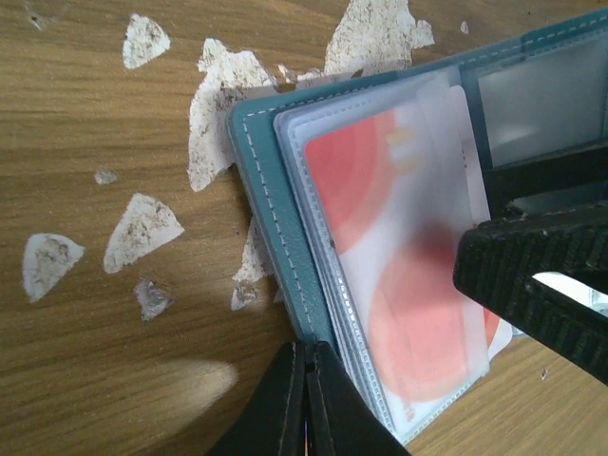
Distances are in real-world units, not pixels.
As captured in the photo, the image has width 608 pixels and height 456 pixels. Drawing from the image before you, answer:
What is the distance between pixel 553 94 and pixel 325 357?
0.101 m

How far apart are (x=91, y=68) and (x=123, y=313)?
4.8 centimetres

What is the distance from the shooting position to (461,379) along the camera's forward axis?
0.113 meters

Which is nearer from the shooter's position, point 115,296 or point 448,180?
point 115,296

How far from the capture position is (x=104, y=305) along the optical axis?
0.074 meters

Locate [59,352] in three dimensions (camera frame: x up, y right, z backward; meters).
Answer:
(-0.023, -0.046, -0.070)

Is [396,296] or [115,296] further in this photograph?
[396,296]

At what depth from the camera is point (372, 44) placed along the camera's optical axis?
108mm

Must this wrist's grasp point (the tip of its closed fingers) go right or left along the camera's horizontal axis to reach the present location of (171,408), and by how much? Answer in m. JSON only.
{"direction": "left", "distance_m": 0.030}

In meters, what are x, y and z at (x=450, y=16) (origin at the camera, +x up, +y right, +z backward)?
(0.074, 0.051, -0.126)

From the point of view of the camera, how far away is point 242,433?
55 mm

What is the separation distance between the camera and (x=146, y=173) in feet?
0.251

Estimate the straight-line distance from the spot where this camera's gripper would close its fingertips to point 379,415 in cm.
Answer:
2.6

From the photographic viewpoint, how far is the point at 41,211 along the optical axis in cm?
6.7

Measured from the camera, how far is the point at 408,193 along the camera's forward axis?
0.096m

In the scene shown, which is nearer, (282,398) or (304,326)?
(282,398)

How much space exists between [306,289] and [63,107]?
62mm

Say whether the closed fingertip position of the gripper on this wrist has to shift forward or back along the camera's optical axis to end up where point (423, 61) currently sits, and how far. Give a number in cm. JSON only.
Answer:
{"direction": "forward", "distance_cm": 2.5}

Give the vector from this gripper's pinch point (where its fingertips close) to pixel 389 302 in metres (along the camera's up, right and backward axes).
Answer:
(0.016, 0.022, -0.002)

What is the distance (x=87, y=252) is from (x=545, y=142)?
12.6cm

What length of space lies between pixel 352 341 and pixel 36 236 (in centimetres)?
7.2

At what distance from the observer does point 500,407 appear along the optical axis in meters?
0.158

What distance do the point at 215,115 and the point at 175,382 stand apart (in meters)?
0.060

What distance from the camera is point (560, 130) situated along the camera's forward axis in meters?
0.111

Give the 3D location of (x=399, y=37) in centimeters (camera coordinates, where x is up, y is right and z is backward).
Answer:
(6.0, 3.0, -11.4)
